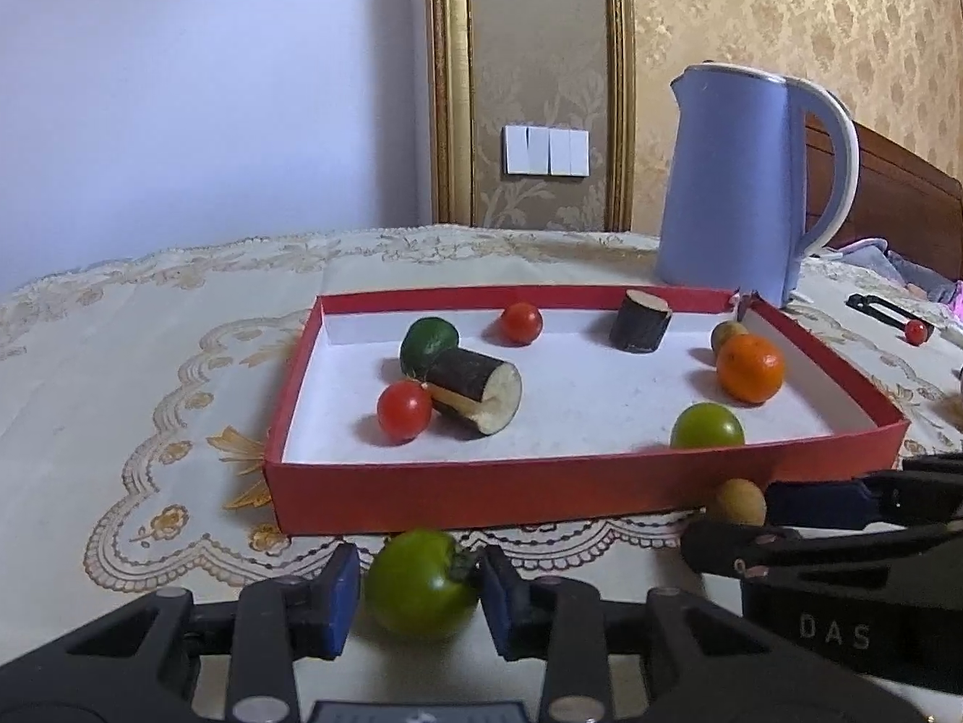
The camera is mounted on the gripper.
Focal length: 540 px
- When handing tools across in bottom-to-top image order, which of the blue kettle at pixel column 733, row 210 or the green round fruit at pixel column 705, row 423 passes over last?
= the blue kettle
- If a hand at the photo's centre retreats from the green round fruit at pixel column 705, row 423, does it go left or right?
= left
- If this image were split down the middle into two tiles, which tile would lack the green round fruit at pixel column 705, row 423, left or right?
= left
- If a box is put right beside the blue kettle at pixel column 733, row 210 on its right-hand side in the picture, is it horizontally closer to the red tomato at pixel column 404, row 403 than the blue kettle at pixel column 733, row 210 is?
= no
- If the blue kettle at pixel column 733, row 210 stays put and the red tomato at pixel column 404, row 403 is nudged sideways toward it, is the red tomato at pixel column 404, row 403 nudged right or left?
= right
